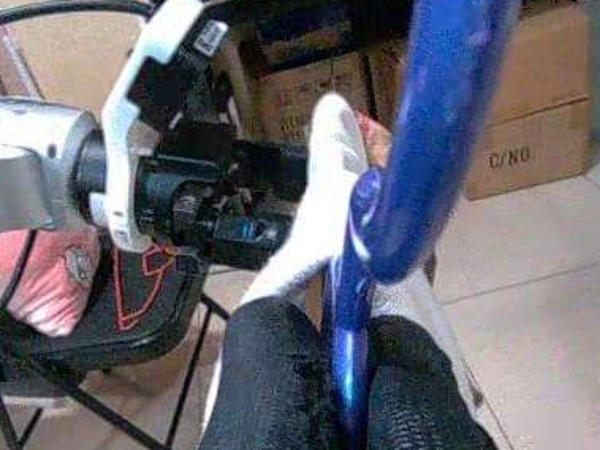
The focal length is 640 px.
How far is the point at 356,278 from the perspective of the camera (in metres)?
0.074

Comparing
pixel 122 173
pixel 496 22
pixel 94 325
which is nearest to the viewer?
pixel 496 22

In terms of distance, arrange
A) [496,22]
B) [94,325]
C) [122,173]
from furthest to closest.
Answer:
[94,325], [122,173], [496,22]

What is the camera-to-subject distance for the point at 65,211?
0.318 meters

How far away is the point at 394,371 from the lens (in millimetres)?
73

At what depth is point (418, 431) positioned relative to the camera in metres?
0.064

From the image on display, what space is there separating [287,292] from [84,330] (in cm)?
95.0

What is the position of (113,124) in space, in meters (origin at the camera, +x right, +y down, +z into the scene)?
(-0.085, -0.045, 0.291)

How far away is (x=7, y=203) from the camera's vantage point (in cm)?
30.7

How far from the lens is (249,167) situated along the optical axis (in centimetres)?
32.7

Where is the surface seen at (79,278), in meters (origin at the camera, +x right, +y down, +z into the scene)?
(-0.352, 0.085, 1.008)

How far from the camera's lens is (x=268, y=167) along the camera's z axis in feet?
1.081

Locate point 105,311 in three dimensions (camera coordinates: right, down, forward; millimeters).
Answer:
(-311, 138, 1005)

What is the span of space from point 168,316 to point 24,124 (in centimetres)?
69.1

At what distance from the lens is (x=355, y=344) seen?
0.076 metres

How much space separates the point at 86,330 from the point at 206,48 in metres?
0.791

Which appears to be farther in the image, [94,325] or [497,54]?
[94,325]

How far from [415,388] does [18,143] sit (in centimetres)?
28.5

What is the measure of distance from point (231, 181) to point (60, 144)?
83 mm

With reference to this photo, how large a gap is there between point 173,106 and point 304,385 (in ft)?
0.790

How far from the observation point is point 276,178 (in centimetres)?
33.0

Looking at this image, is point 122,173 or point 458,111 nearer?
point 458,111

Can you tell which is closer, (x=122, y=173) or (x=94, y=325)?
(x=122, y=173)
